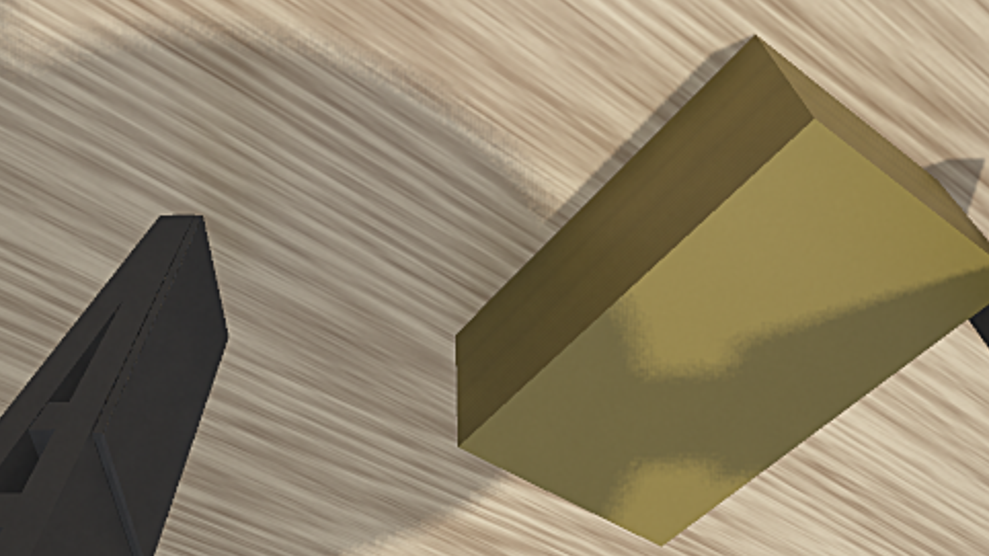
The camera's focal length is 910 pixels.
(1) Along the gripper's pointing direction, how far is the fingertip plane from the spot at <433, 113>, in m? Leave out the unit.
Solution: 0.007
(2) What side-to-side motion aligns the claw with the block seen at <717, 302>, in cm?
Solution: right by 1.1
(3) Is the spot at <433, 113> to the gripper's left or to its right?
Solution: left
